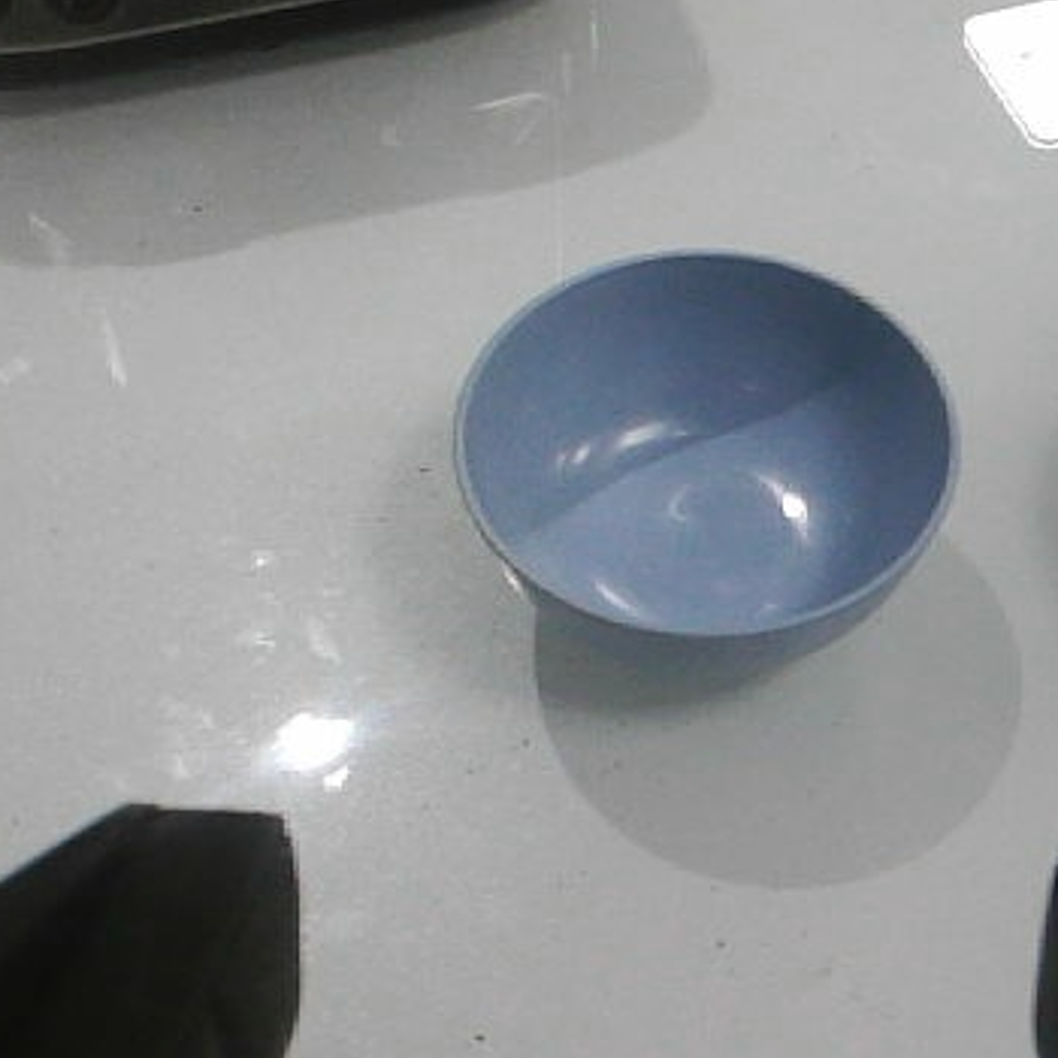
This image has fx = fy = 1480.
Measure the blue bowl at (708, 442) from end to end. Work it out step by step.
Physical span ≈ 13.2 cm
Edges: (457, 459), (953, 459)
Apparent span = 953 - 457 = 496 px
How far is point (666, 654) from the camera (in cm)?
37.4
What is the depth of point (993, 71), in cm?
57.2
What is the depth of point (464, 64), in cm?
57.5
